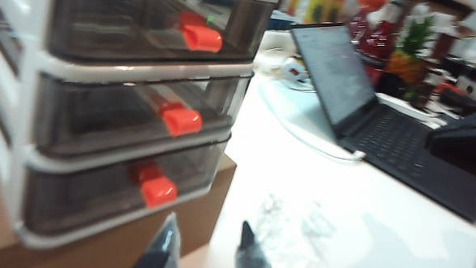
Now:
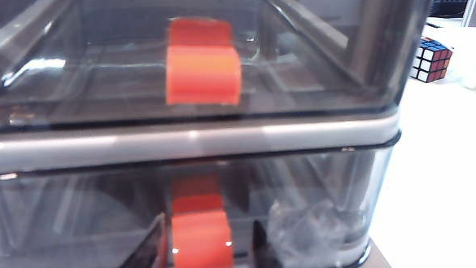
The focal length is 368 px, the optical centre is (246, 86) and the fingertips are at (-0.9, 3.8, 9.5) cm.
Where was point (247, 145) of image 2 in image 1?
[201, 73]
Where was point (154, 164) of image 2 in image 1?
[153, 82]
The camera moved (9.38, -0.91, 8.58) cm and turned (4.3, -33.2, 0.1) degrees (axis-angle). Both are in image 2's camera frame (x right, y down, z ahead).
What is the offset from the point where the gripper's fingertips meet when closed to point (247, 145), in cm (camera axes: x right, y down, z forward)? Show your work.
Match in image 1: (201, 73)
Lens distortion: small
With the camera's turn undone = (201, 73) rotated by (-4.3, 33.2, -0.1) degrees = (427, 101)
Disparity in x = 427 - 247 = 180 px
Pixels from centre = 427 - 246 = 181 px
Depth = (focal length · move right - pixels from centre · move ahead) / disparity = (368 · 9.38 - 181 · 8.58) / 180 = (3451.84 - 1552.98) / 180 = 1898.86 / 180 = 10.5 cm
Right of the camera = (x - centre x) · depth / focal length = (247 - 246) · 10.5 / 368 = 0.0 cm
Down from the camera = (y - centre y) · depth / focal length = (145 - 86) · 10.5 / 368 = 1.7 cm
From the fingertips = (right, down, depth) - fingertips = (0.0, 1.7, 10.5) - (-0.9, 3.8, 9.5) = (0.9, -2.1, 1.0) cm
Between the fingers? no
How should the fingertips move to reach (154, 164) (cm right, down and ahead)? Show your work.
Match in image 1: (153, 82)
Lens distortion: small
With the camera's turn undone = (153, 82) rotated by (-4.3, 33.2, -0.1) degrees = (373, 111)
Disparity in x = 373 - 154 = 219 px
Pixels from centre = 373 - 246 = 127 px
Depth = (focal length · move right - pixels from centre · move ahead) / disparity = (368 · 9.38 - 127 · 8.58) / 219 = (3451.84 - 1089.66) / 219 = 2362.18 / 219 = 10.8 cm
Right of the camera = (x - centre x) · depth / focal length = (154 - 246) · 10.8 / 368 = -2.7 cm
Down from the camera = (y - centre y) · depth / focal length = (164 - 86) · 10.8 / 368 = 2.3 cm
From the fingertips = (right, down, depth) - fingertips = (-2.7, 2.3, 10.8) - (-0.9, 3.8, 9.5) = (-1.8, -1.5, 1.3) cm
Between the fingers? no
